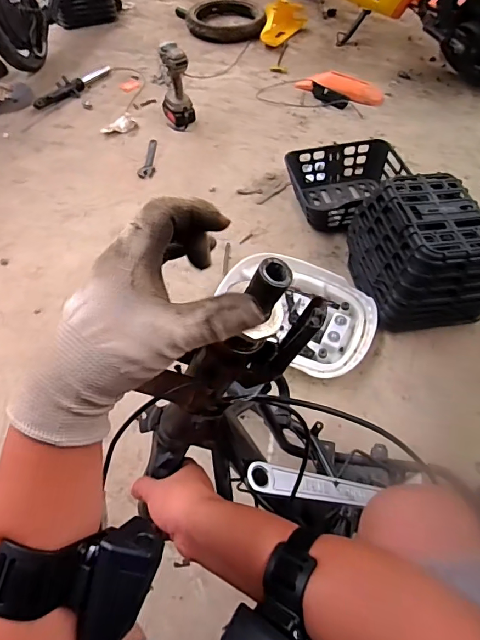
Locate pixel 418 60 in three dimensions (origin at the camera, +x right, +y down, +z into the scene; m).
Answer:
(0.835, -1.212, 1.921)

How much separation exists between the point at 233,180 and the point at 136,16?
1.60 metres

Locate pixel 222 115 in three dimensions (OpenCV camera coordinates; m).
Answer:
(-0.066, -0.803, 1.664)

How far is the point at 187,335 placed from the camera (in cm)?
24.8

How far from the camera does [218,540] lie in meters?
0.40

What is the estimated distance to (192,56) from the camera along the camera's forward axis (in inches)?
79.77

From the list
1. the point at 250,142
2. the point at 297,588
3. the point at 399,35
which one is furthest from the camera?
the point at 399,35

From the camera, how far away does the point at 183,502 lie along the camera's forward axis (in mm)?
432

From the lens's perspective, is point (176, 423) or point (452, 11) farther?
point (452, 11)

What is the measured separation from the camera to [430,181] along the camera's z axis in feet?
3.33

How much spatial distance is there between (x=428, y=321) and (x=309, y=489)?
0.63 m

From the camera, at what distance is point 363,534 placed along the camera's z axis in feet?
1.38

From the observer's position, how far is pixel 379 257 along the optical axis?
100.6 centimetres

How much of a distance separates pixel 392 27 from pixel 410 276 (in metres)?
1.90

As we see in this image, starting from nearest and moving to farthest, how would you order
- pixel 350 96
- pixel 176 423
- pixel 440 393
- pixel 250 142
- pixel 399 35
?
pixel 176 423
pixel 440 393
pixel 250 142
pixel 350 96
pixel 399 35

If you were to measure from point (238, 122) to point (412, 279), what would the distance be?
1.06m

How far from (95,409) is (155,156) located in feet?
4.68

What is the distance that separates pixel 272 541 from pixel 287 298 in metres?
0.78

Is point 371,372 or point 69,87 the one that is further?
point 69,87

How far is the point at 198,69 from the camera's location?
193.2 centimetres

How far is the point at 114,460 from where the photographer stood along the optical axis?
911mm

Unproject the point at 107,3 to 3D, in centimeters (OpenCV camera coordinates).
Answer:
(-69.9, -167.1, 223.1)

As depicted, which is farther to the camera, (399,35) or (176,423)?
(399,35)
